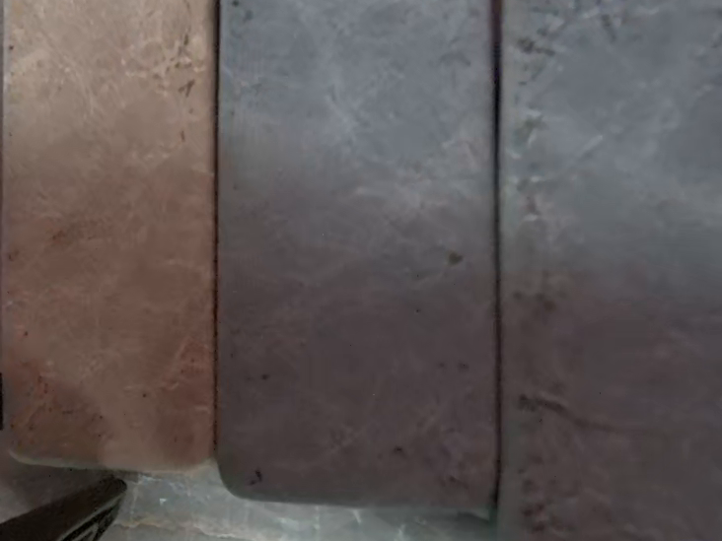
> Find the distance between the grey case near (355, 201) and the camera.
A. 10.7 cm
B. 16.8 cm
B
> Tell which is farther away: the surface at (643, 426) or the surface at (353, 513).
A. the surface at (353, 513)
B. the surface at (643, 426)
A
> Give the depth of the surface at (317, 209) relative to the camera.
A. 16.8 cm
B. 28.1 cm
A
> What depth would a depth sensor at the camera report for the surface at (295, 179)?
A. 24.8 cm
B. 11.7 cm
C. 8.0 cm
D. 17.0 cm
D
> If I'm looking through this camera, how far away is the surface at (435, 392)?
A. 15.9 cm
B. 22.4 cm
A
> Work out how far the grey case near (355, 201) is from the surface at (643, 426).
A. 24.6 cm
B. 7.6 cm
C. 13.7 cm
B
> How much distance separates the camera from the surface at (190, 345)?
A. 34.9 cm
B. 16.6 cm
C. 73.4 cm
B
